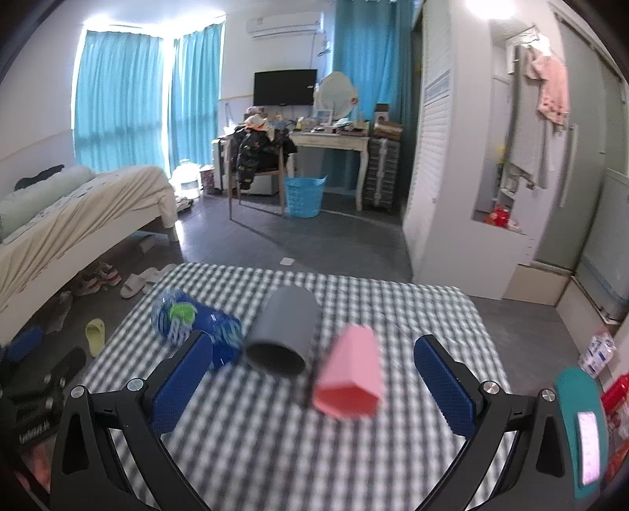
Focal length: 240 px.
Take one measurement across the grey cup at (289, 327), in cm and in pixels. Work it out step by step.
Actual size ≈ 11.4 cm
Endpoints: (267, 372), (308, 290)
Size in the image = √((308 − 267)² + (372 − 290)²) = 92 px
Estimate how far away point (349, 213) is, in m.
2.185
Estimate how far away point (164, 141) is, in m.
2.742
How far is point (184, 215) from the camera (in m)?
2.076
